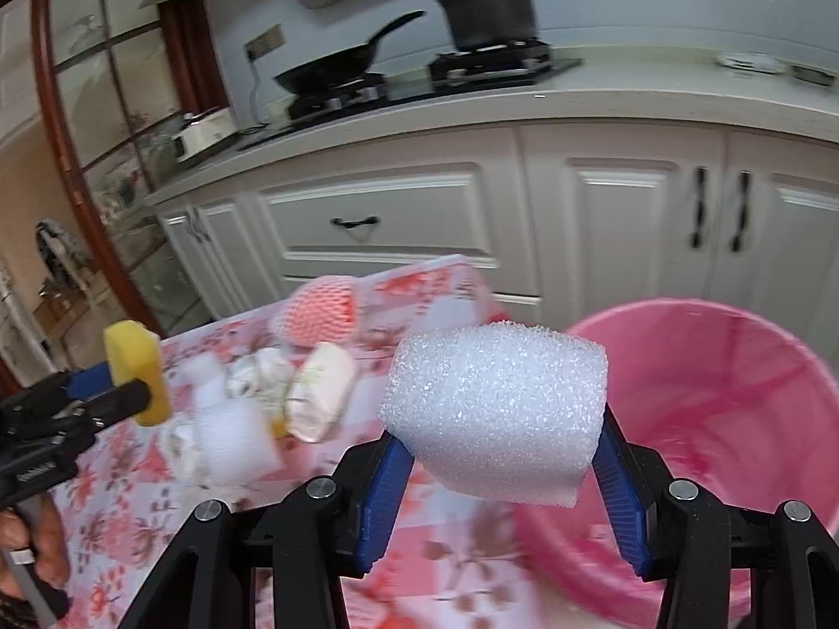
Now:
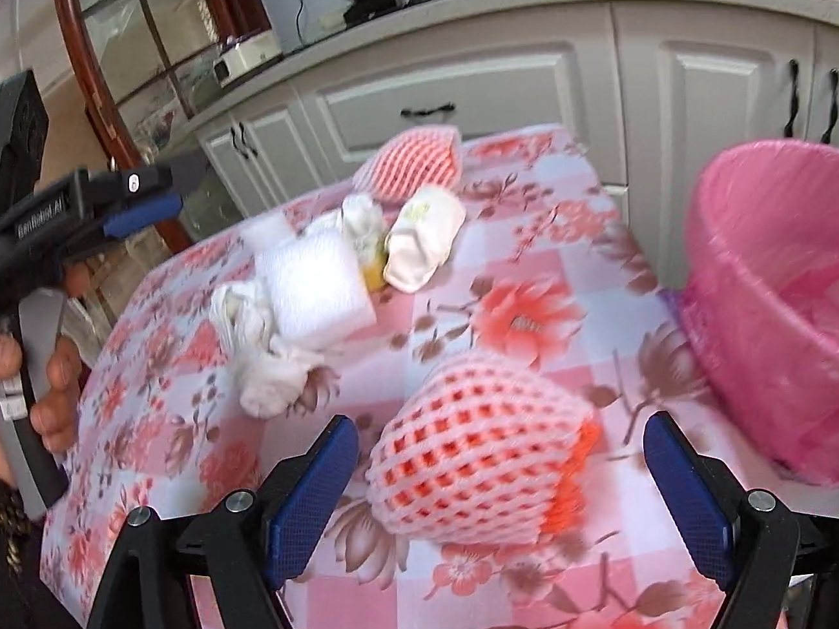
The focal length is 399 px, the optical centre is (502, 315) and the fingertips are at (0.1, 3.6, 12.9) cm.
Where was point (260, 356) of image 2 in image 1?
[197, 489]
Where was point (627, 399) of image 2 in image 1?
[455, 555]
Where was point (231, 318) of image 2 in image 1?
[175, 451]
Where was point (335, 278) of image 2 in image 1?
[245, 440]
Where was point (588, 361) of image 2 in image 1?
[430, 522]
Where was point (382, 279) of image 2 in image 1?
[286, 431]
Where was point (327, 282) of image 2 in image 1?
[239, 443]
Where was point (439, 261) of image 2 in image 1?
[330, 419]
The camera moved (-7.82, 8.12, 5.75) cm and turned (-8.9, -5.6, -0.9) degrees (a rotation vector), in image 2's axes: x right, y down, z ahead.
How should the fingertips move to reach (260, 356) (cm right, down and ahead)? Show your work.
Same point in image 1: (197, 489)
Lens distortion: too large to triangulate
Depth ≈ 23.3 cm
Right of the camera ≈ -16.4 cm
Down from the camera ≈ 2.8 cm
Offset = (right, down, depth) - fingertips = (-16.4, 2.8, 23.3) - (0.1, 3.6, 12.9) = (-16.5, -0.8, 10.4) cm
Is that point where the fingertips would close? no
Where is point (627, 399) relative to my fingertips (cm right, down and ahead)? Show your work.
Same point in image 1: (455, 555)
Lens distortion: too large to triangulate
Depth ≈ 20.6 cm
Right of the camera ≈ 6.8 cm
Down from the camera ≈ 4.6 cm
Offset = (right, down, depth) - fingertips = (6.8, 4.6, 20.6) - (0.1, 3.6, 12.9) = (6.7, 1.0, 7.7) cm
Is that point where the fingertips would close? no
